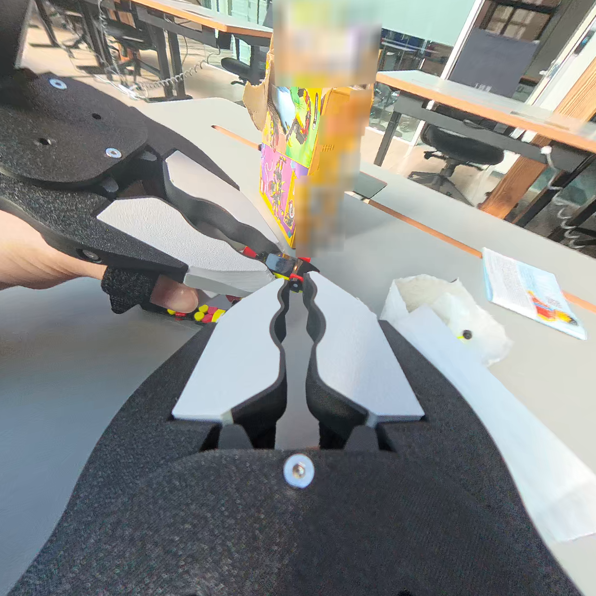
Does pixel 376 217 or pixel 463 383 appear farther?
pixel 376 217

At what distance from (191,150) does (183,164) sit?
1.5 centimetres

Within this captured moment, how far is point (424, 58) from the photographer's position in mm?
2796

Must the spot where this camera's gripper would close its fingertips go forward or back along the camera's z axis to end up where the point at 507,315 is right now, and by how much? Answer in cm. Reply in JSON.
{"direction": "forward", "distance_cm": 15.2}

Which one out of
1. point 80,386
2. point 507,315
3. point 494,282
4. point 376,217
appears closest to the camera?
point 80,386

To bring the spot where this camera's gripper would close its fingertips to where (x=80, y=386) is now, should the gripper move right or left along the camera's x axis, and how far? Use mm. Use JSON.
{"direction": "left", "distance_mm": 151}

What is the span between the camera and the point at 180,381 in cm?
7.1

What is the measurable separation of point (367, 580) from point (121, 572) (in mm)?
37

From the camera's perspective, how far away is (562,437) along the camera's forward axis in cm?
20.7

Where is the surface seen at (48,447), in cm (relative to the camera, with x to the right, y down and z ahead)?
(-15.0, 9.0, 15.1)

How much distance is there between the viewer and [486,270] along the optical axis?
34.9 centimetres

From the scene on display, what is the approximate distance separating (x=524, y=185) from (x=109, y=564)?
2660 mm

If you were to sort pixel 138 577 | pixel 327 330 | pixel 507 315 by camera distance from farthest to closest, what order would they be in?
pixel 507 315, pixel 327 330, pixel 138 577

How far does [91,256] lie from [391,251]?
1.062ft

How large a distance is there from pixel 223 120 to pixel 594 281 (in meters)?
0.746

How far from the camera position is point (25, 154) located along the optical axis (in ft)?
0.316

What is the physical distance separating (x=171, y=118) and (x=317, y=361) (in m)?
0.643

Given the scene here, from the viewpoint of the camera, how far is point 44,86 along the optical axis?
113mm

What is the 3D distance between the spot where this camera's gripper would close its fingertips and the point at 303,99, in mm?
187

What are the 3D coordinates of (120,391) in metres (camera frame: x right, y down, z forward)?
(-0.125, 0.066, 0.177)

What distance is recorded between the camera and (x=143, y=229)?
112 millimetres

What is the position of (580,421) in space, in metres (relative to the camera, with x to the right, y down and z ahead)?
(0.248, 0.109, 0.220)

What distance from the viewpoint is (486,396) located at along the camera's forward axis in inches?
2.78

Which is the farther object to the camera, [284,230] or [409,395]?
[284,230]

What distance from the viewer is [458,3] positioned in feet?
7.993

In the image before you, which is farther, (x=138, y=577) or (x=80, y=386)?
(x=80, y=386)

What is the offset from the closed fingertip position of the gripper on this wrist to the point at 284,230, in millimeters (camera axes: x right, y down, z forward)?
(-16, -75, 170)
